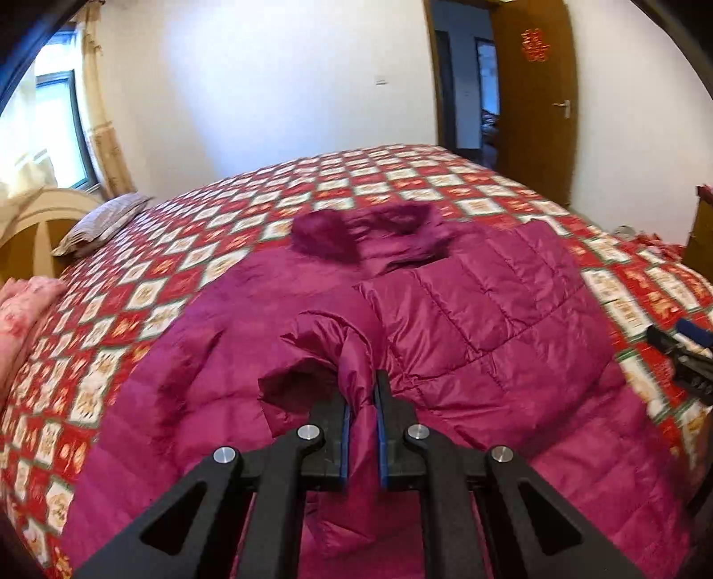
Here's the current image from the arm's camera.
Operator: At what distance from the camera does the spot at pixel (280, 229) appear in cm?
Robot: 49.0 centimeters
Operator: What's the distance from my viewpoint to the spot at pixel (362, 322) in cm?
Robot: 13.6 centimeters
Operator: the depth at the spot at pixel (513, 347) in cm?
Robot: 14.9 centimeters
